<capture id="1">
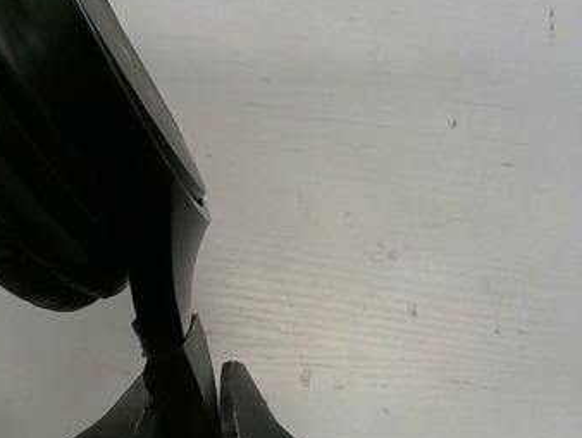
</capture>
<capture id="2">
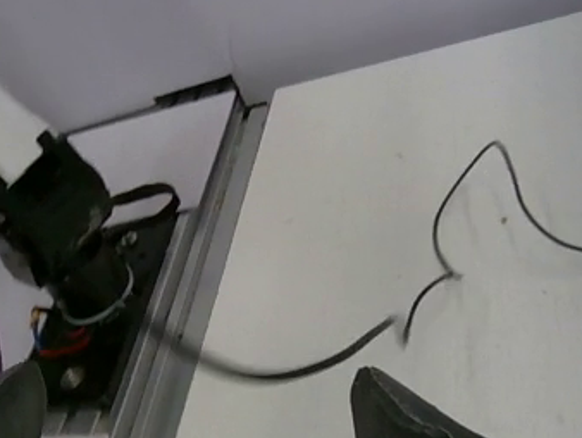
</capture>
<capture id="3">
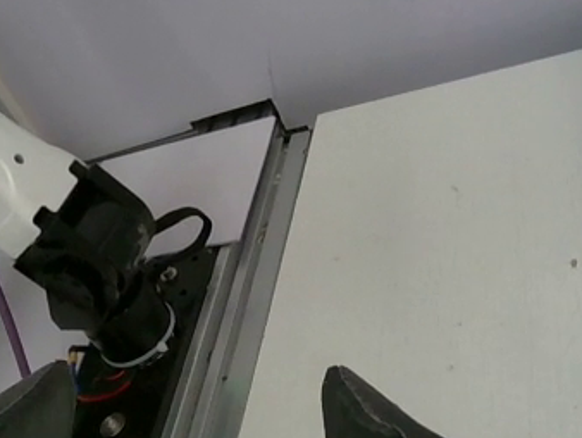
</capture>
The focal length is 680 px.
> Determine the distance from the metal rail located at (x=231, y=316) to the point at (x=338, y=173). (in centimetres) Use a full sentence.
The distance separating the metal rail located at (x=231, y=316) and the point at (x=338, y=173) is roughly 16.7 cm.
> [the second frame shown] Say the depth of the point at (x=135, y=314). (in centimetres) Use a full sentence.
The estimated depth of the point at (x=135, y=314) from the camera is 51.5 cm.
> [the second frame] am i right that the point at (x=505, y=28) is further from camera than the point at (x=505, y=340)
yep
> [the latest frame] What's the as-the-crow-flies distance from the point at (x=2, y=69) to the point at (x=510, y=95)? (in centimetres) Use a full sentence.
In the real scene, the point at (x=2, y=69) and the point at (x=510, y=95) are separated by 53.1 cm, point to point.
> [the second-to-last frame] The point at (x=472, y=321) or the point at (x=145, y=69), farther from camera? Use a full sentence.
For the point at (x=472, y=321) versus the point at (x=145, y=69), the deeper object is the point at (x=145, y=69).
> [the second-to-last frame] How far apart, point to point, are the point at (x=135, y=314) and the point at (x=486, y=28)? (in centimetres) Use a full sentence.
The actual distance between the point at (x=135, y=314) and the point at (x=486, y=28) is close to 43.4 cm.
